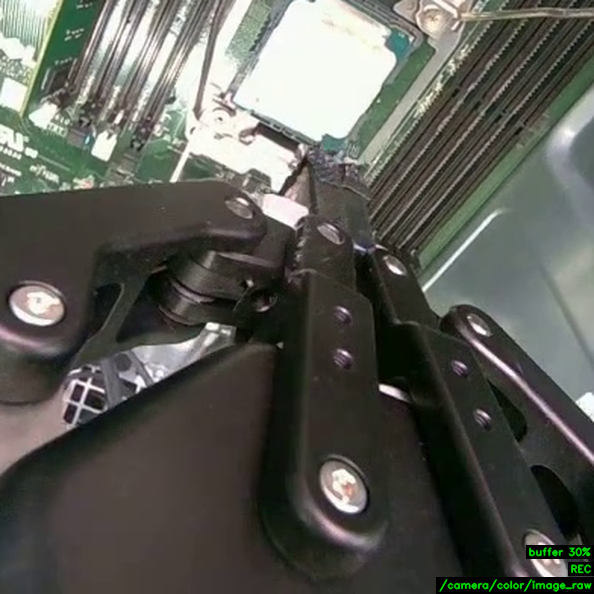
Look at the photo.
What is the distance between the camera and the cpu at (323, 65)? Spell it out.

twenty-one centimetres

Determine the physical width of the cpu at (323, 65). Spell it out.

four centimetres

